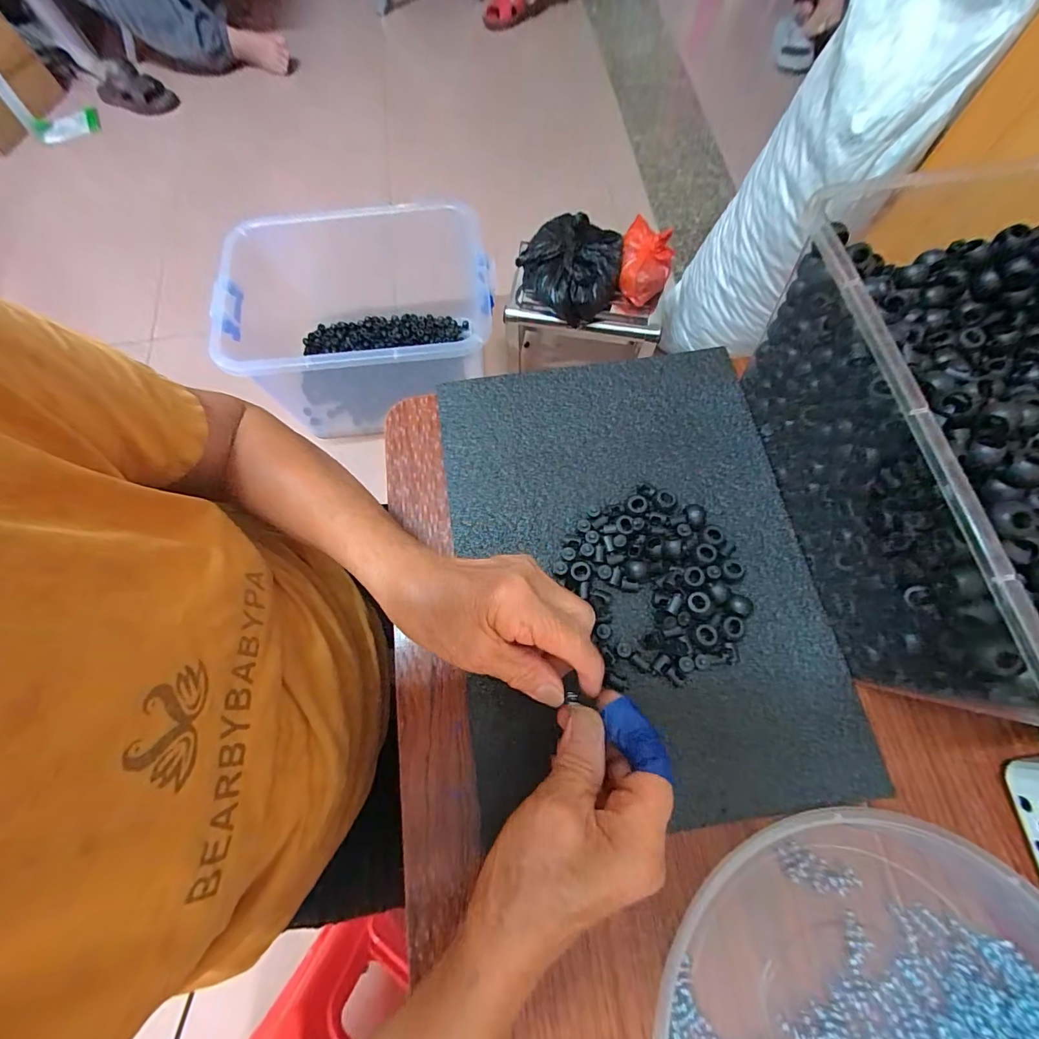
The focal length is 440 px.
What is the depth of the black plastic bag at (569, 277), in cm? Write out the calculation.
Edges: (618, 232), (556, 317)
Actual size: about 18.9 cm
Apparent size = sqrt((618 - 556)^2 + (317 - 232)^2) = 105 px
Depth = focal length * actual size / apparent size = 440 * 18.9 / 105 = 79.2 cm
